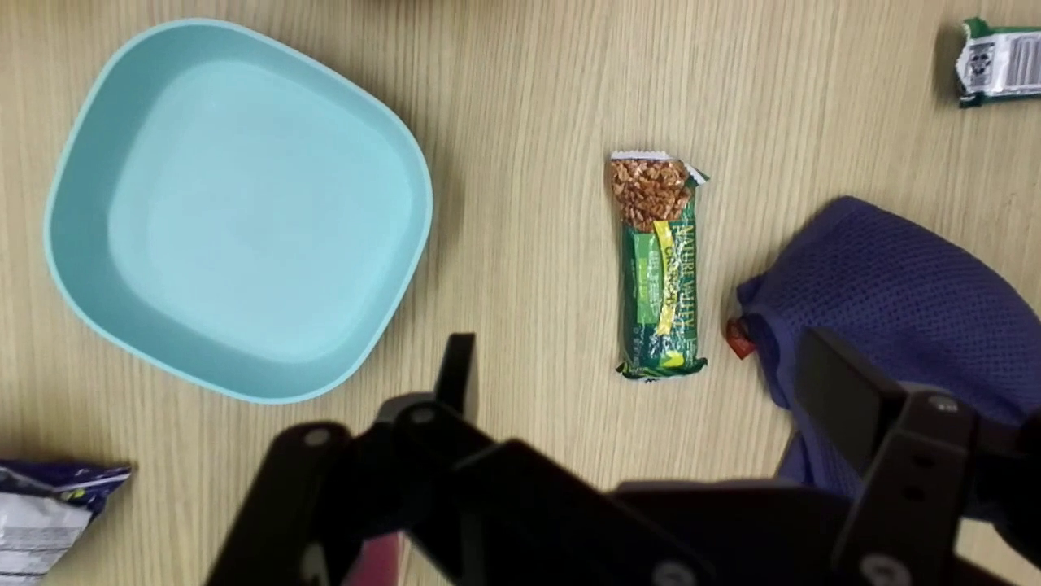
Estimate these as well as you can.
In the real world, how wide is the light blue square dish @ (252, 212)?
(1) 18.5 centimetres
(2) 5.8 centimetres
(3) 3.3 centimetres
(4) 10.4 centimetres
(1) 18.5 centimetres
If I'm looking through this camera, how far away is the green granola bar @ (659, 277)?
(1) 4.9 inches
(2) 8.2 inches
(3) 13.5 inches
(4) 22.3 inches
(3) 13.5 inches
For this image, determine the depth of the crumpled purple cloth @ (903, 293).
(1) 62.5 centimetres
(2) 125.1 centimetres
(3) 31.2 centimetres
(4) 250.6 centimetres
(3) 31.2 centimetres
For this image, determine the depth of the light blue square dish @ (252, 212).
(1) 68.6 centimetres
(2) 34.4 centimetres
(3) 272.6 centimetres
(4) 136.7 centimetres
(2) 34.4 centimetres
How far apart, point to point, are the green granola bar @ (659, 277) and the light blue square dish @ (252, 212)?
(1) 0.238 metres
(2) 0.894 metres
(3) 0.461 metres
(1) 0.238 metres
